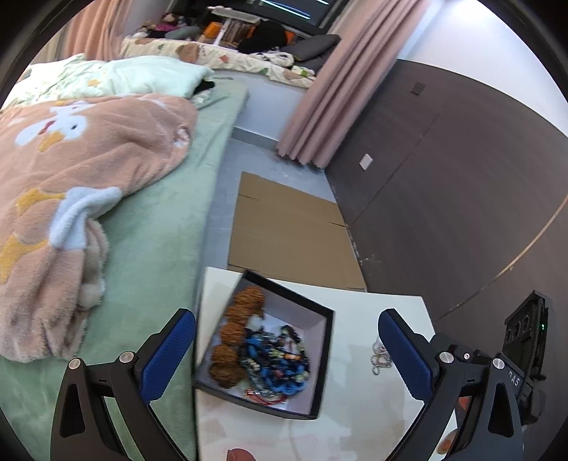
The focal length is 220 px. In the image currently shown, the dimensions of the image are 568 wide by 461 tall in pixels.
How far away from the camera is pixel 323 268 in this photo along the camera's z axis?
1005mm

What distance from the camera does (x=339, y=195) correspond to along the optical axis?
1.463 m

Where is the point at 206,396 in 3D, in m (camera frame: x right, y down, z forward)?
(-0.073, 0.139, 0.159)

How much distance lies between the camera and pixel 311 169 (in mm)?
1693

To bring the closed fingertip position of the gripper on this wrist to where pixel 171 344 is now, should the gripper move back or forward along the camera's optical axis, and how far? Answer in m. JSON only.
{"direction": "back", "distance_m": 0.052}

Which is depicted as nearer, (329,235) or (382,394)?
(382,394)

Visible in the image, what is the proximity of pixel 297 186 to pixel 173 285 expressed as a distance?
1275 mm

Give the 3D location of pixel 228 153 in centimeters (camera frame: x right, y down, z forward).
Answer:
(-38.0, -62.1, 132.5)

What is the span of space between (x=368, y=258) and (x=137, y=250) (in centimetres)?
106.1

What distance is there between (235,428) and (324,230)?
1.122 meters

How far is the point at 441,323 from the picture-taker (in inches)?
24.31

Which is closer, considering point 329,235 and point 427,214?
point 427,214

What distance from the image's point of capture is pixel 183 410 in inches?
5.62

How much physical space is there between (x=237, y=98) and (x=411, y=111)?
938 mm

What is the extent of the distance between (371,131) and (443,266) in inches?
39.96

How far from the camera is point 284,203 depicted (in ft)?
3.958

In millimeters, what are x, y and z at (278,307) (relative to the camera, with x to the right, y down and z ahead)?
(-8, 67, 232)

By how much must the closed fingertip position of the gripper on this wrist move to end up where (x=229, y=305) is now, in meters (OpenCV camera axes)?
(-0.046, 0.014, 0.041)

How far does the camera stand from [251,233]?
0.959 m

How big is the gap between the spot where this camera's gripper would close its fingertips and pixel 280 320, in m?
0.128

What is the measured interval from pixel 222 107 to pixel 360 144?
102.5 centimetres

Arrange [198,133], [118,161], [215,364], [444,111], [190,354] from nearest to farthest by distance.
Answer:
[215,364]
[190,354]
[118,161]
[198,133]
[444,111]

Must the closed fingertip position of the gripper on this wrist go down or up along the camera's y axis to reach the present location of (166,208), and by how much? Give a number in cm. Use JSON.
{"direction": "up", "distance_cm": 9.0}

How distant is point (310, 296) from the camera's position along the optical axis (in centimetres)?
29.5

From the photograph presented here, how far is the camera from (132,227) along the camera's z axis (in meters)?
0.234

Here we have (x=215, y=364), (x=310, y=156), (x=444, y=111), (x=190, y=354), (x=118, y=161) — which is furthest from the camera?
(x=310, y=156)

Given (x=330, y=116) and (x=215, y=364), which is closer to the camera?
(x=215, y=364)
